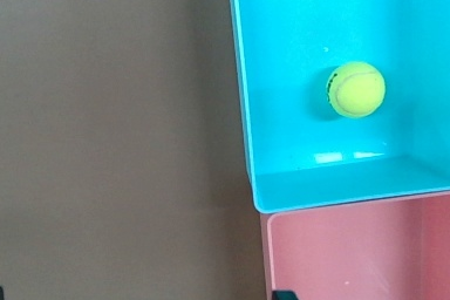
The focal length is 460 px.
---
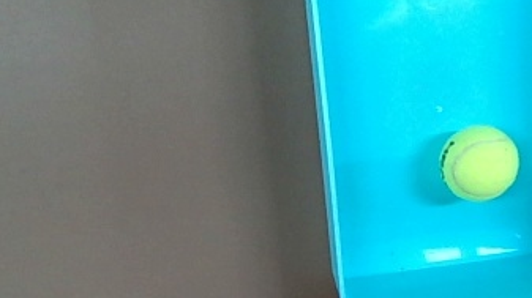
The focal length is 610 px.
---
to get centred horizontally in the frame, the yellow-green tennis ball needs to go left.
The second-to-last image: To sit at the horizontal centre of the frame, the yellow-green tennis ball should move left.
